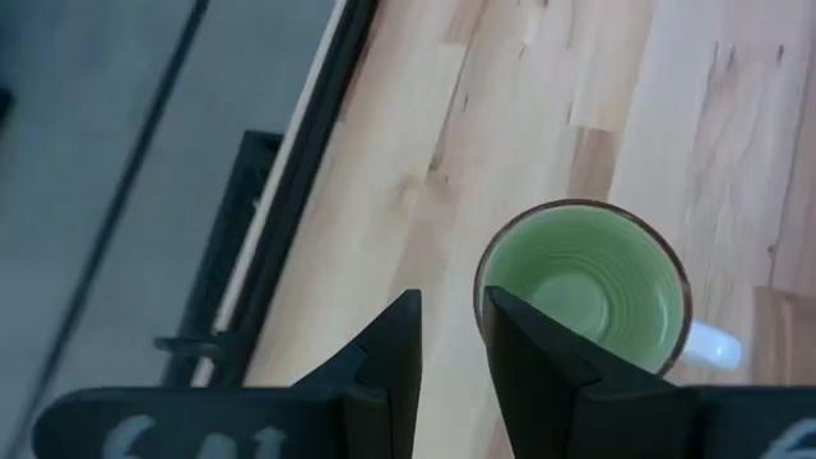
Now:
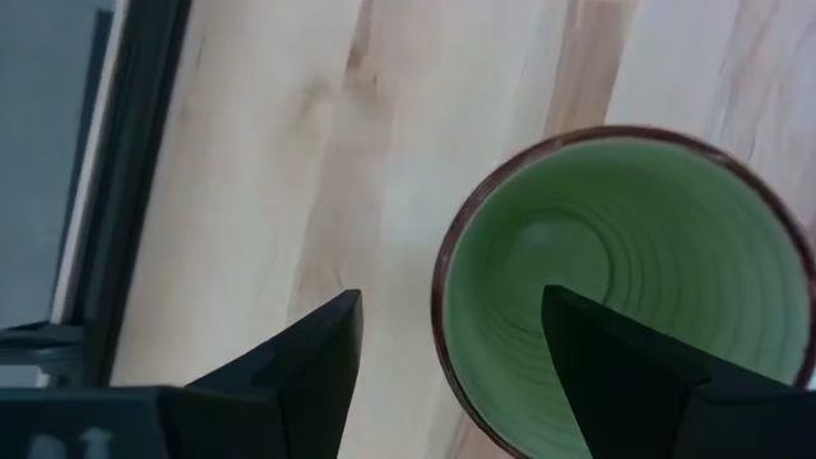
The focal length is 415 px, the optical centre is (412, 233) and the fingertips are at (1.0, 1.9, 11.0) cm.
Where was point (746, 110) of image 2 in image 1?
[708, 202]
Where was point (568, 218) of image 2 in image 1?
[578, 270]
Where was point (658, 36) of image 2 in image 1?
[641, 153]
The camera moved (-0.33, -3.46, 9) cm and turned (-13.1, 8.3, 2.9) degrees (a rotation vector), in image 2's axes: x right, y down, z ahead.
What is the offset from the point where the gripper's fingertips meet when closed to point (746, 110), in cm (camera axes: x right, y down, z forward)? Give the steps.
Same point in image 1: (708, 202)
Lens distortion: small
With the camera's turn undone = (708, 202) rotated by (13.1, -8.3, -2.9) degrees = (632, 97)
Disparity in x = 632 - 746 = -114 px
Pixels from centre = 632 - 412 = 220 px
Depth = (focal length × move right - pixels from centre × move ahead) / disparity = (415 × (-0.33) - 220 × 9) / (-114) = (-136.95 - 1980) / (-114) = -2116.95 / (-114) = 18.6 cm
Right of the camera ≈ 15.2 cm
Down from the camera ≈ -5.6 cm
Offset = (right, down, depth) - fingertips = (15.2, -5.6, 18.6) - (1.0, 1.9, 11.0) = (14.2, -7.5, 7.6) cm
Between the fingers? no
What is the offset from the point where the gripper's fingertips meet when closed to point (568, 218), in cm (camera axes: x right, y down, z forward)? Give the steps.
Same point in image 1: (578, 270)
Lens distortion: small
With the camera's turn undone = (578, 270) rotated by (13.1, -8.3, -2.9) degrees = (512, 168)
Disparity in x = 512 - 568 = -56 px
Pixels from centre = 512 - 412 = 100 px
Depth = (focal length × move right - pixels from centre × move ahead) / disparity = (415 × (-0.33) - 100 × 9) / (-56) = (-136.95 - 900) / (-56) = -1036.95 / (-56) = 18.5 cm
Right of the camera = (x - centre x) × depth / focal length = (568 - 412) × 18.5 / 415 = 7.0 cm
Down from the camera = (y - centre y) × depth / focal length = (218 - 233) × 18.5 / 415 = -0.7 cm
Offset = (right, down, depth) - fingertips = (7.0, -0.7, 18.5) - (1.0, 1.9, 11.0) = (6.0, -2.6, 7.5) cm
Between the fingers? no
